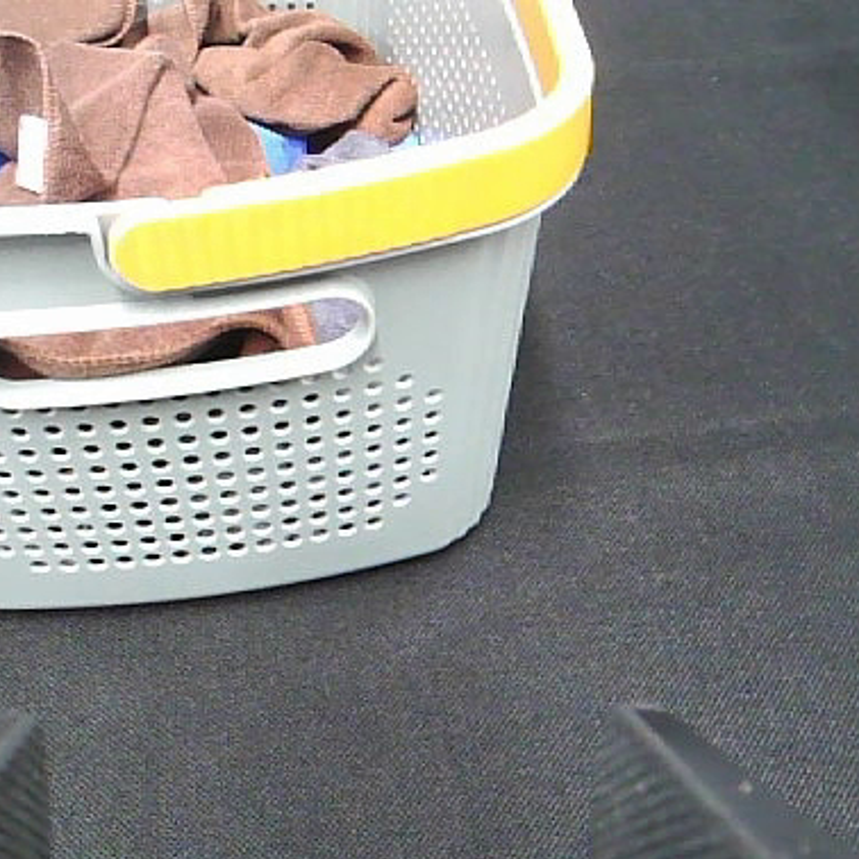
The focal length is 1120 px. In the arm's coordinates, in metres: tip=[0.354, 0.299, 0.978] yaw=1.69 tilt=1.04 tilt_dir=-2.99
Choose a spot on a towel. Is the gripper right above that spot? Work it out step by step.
Towel: at (114, 119)
Where the gripper would land: below the image
Gap right in the image ≈ -0.088 m
Gap up in the image ≈ 0.370 m
Image right, in the arm's axes = (cos(yaw), sin(yaw)) = (cos(1.69), sin(1.69)) = (-0.119, 0.993)
Image up, in the arm's axes = (-sin(yaw), cos(yaw)) = (-0.993, -0.119)
Move = gap right × image right + gap up × image up = -0.088 × (-0.119, 0.993) + 0.370 × (-0.993, -0.119) = (-0.357, -0.131) m
New position = tip + move = (0.354, 0.299) + (-0.357, -0.131) = (-0.003, 0.168) m
Distance to move = √((-0.357)² + (-0.131)²) = 0.380 m
Lined up (within 0.02 m)? 0.380 ≥ 0.02, so no
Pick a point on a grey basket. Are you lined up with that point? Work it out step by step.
Grey basket: at (205, 466)
Where the gripper would land: below the image
Gap right in the image ≈ -0.040 m
Gap up in the image ≈ 0.189 m
Image right, in the arm's axes = (cos(yaw), sin(yaw)) = (cos(1.69), sin(1.69)) = (-0.119, 0.993)
Image up, in the arm's axes = (-sin(yaw), cos(yaw)) = (-0.993, -0.119)
Move = gap right × image right + gap up × image up = -0.040 × (-0.119, 0.993) + 0.189 × (-0.993, -0.119) = (-0.183, -0.062) m
New position = tip + move = (0.354, 0.299) + (-0.183, -0.062) = (0.171, 0.237) m
Distance to move = √((-0.183)² + (-0.062)²) = 0.193 m
Lined up (within 0.02 m)? 0.193 ≥ 0.02, so no
